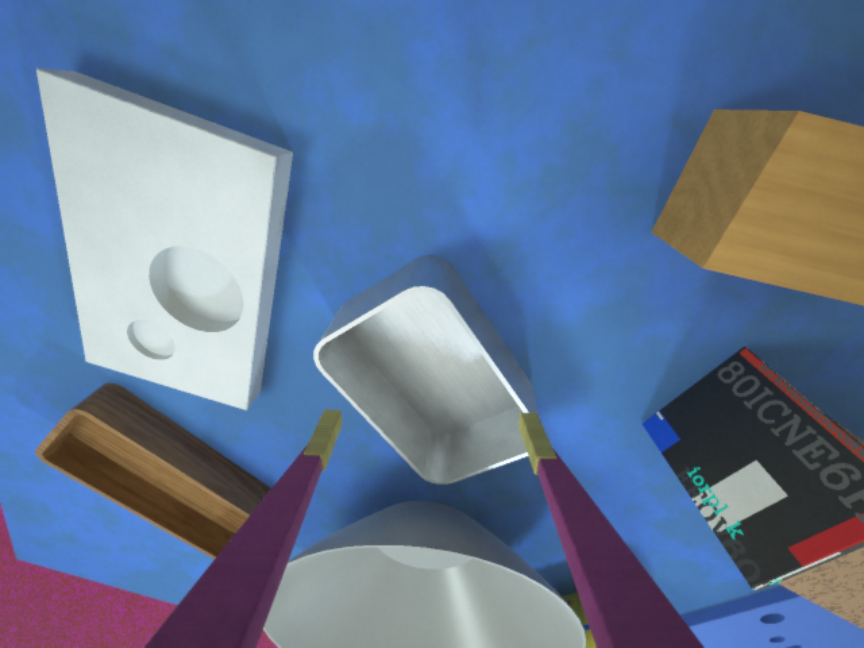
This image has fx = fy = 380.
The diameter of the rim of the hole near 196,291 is 4.6 centimeters.
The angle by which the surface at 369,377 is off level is 90 degrees.
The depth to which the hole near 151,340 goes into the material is 0.4 centimeters.
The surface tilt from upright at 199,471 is 1 degree.
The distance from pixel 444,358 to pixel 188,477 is 18.5 centimeters.
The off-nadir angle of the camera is 30 degrees.
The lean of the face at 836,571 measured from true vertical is 90 degrees.
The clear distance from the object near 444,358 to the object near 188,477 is 13.5 centimeters.
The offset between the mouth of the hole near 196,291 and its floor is 1.1 centimeters.
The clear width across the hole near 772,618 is 1.7 centimeters.
